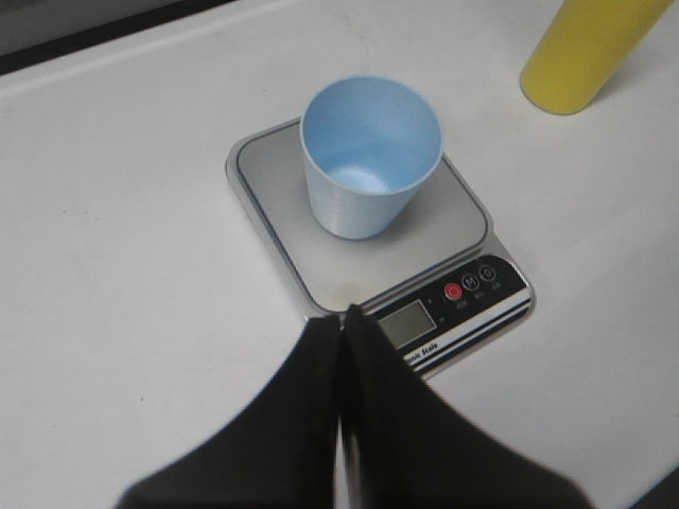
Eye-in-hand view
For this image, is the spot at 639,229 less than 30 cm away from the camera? No.
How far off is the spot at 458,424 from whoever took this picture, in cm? About 7.3 cm.
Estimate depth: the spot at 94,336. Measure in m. About 0.329 m.
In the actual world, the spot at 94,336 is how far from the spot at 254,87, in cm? About 22.1 cm.
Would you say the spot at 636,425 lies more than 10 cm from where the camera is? Yes.
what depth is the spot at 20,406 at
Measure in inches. About 12.1 in.
